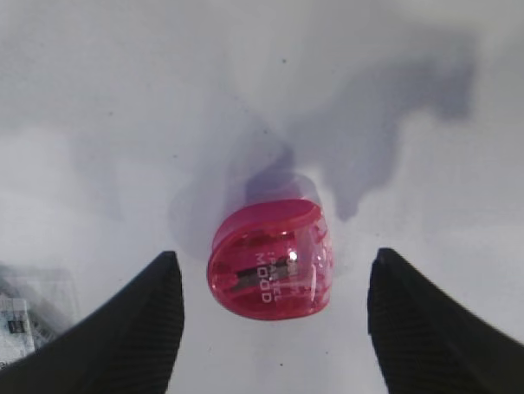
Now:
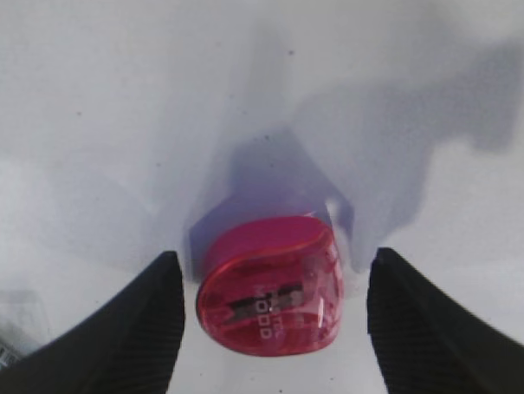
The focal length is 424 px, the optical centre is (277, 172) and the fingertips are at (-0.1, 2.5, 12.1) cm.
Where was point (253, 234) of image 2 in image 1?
[254, 212]
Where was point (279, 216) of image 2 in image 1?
[276, 200]
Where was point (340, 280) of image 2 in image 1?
[329, 251]
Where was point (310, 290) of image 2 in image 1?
[303, 260]
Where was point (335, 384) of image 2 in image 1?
[329, 348]
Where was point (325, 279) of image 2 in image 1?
[316, 250]
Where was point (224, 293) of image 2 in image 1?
[231, 263]
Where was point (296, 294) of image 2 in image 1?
[291, 263]
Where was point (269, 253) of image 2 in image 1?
[268, 227]
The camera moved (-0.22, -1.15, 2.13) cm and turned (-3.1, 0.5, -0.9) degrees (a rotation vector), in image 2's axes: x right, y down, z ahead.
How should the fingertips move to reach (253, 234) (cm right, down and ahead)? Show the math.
Same point in image 1: (254, 212)
Lens distortion: small
With the camera's turn undone = (254, 212) rotated by (3.1, -0.5, 0.9) degrees = (250, 189)
Disparity in y = 189 - 234 = -45 px
Pixels from centre = 189 - 172 = 17 px
Depth = (focal length * move down - pixels from centre * move ahead) / disparity = (424 * (-1.15) - 17 * 2.13) / (-45) = (-487.6 - 36.21) / (-45) = -523.81 / (-45) = 11.6 cm
Right of the camera = (x - centre x) * depth / focal length = (253 - 277) * 11.6 / 424 = -0.7 cm
Down from the camera = (y - centre y) * depth / focal length = (234 - 172) * 11.6 / 424 = 1.7 cm
Offset = (right, down, depth) - fingertips = (-0.7, 1.7, 11.6) - (-0.1, 2.5, 12.1) = (-0.6, -0.8, -0.5) cm
Between the fingers? yes
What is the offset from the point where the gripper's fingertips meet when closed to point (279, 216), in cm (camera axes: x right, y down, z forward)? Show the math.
Same point in image 1: (276, 200)
Lens distortion: small
With the camera's turn undone = (276, 200) rotated by (3.1, -0.5, 0.9) degrees = (272, 177)
Disparity in y = 177 - 216 = -39 px
Pixels from centre = 177 - 172 = 5 px
Depth = (focal length * move down - pixels from centre * move ahead) / disparity = (424 * (-1.15) - 5 * 2.13) / (-39) = (-487.6 - 10.65) / (-39) = -498.25 / (-39) = 12.8 cm
Right of the camera = (x - centre x) * depth / focal length = (279 - 277) * 12.8 / 424 = 0.1 cm
Down from the camera = (y - centre y) * depth / focal length = (216 - 172) * 12.8 / 424 = 1.3 cm
Offset = (right, down, depth) - fingertips = (0.1, 1.3, 12.8) - (-0.1, 2.5, 12.1) = (0.2, -1.2, 0.7) cm
Between the fingers? maybe
